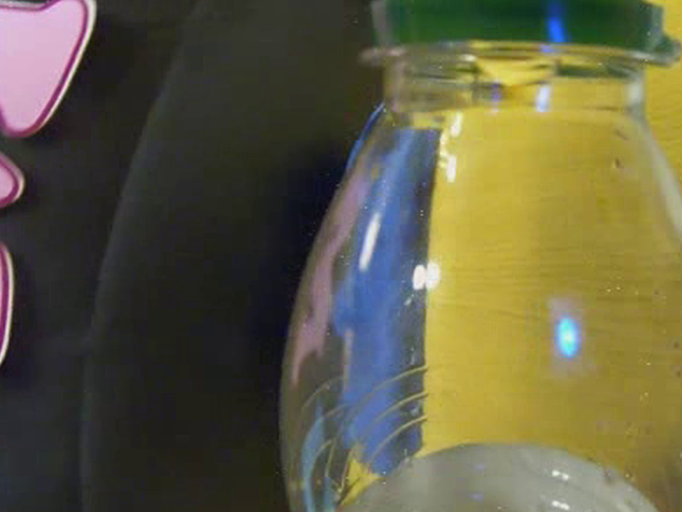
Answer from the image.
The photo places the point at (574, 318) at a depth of 6.1 cm.
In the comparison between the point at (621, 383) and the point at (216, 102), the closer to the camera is the point at (621, 383).
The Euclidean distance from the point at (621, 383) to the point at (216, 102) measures 49.3 cm.
